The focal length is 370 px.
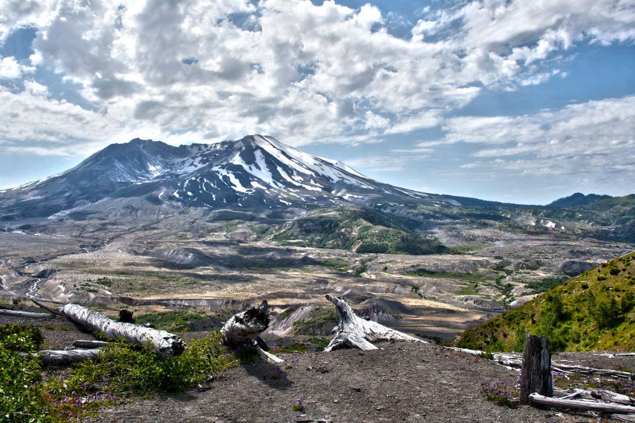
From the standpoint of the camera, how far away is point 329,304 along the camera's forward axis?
59000 millimetres

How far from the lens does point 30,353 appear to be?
7898mm

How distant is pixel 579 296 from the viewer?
21.5 m

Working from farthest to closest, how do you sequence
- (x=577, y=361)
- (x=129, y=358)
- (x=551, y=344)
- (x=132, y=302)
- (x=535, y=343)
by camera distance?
(x=132, y=302), (x=551, y=344), (x=577, y=361), (x=129, y=358), (x=535, y=343)

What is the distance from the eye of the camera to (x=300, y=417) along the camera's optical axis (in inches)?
309

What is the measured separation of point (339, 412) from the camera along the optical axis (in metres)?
8.19

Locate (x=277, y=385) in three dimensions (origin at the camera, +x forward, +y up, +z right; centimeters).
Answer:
(988, -463, -108)

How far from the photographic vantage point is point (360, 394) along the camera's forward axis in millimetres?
9258

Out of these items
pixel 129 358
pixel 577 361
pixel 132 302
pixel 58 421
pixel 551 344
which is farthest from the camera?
pixel 132 302

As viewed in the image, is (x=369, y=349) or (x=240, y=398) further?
(x=369, y=349)

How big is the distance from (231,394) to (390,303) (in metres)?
69.2

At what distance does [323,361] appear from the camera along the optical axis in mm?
12164

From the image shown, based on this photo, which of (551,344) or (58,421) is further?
(551,344)

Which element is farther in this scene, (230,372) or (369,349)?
(369,349)

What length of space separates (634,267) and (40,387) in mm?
27495

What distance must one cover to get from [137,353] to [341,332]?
7.65 m

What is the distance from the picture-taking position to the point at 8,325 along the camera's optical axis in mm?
13336

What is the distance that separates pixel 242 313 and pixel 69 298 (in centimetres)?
7787

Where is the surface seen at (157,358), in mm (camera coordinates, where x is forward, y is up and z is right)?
(10008, -3960, -4328)

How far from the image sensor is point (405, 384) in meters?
9.89

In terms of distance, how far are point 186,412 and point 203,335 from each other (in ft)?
32.4

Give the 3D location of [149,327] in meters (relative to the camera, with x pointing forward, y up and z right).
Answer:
(12.75, -3.97, -5.77)

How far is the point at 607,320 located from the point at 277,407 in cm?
1802
